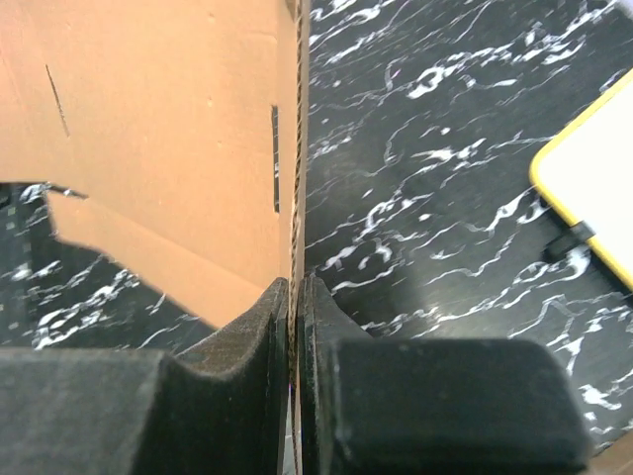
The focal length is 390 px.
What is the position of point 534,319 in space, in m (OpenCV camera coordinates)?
(0.166, 0.060, 0.295)

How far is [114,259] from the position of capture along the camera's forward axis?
1.443 ft

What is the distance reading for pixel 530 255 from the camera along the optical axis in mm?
311

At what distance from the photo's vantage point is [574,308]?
0.289m

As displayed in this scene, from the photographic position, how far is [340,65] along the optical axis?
43.8 cm

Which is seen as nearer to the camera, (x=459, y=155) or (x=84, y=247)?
(x=459, y=155)

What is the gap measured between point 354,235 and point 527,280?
0.488 feet

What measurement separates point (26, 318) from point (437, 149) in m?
0.508

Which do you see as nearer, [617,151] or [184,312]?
[617,151]

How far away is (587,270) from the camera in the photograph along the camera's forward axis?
0.294 meters

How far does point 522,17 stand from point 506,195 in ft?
0.647

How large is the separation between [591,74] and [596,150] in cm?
12.1

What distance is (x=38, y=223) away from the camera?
0.513 m

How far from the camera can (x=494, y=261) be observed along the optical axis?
1.042 ft

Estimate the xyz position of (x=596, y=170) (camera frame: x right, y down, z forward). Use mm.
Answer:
(198, -50, 273)

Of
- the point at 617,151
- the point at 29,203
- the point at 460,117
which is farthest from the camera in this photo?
the point at 29,203

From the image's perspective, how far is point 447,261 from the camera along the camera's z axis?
1.082ft

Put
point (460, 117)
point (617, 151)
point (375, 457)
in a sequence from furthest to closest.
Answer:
1. point (460, 117)
2. point (617, 151)
3. point (375, 457)

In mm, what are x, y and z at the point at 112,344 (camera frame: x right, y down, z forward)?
(-218, 110, 410)

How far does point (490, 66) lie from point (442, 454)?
1.393 feet

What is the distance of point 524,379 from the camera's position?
0.035m

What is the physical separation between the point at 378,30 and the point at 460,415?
1.579 feet
